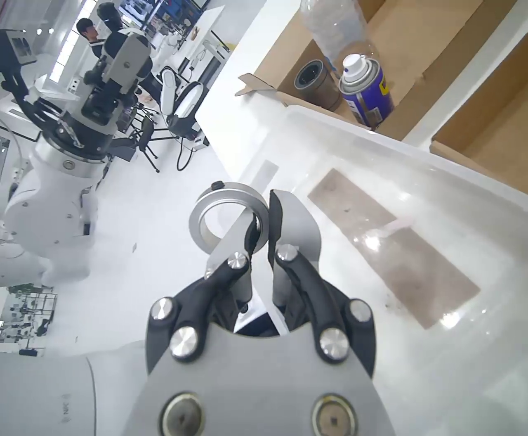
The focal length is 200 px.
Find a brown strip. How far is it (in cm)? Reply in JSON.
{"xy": [422, 279], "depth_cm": 19.3}
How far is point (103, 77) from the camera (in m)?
0.185
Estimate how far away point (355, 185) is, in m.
0.269
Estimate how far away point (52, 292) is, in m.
4.283
